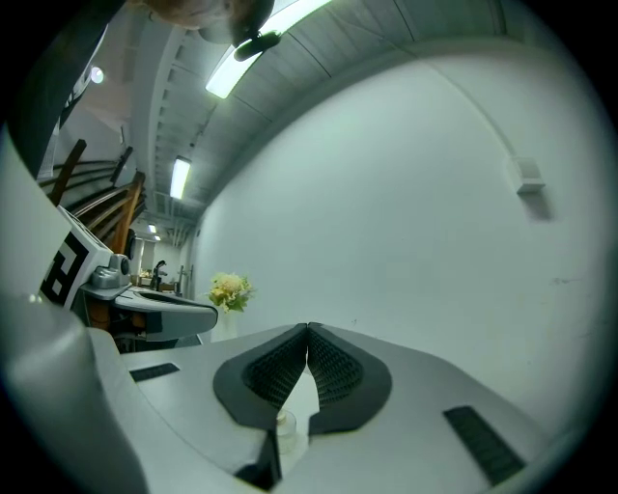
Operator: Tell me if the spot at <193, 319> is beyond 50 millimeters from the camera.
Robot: yep
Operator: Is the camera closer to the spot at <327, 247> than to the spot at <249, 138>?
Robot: yep
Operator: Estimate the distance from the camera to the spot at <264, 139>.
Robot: 1170 millimeters
